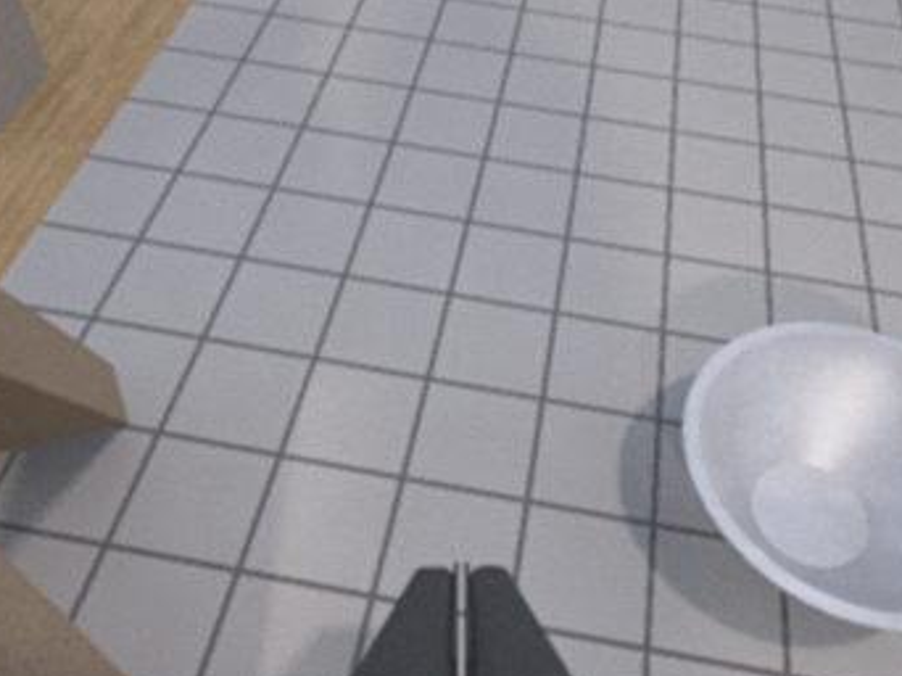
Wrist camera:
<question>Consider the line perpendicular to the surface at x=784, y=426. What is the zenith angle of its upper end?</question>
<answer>46 deg</answer>
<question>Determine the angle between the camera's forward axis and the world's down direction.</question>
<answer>39 deg</answer>
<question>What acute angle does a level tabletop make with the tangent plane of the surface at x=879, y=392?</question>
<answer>53 deg</answer>
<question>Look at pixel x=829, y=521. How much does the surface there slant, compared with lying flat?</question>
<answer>0 deg</answer>
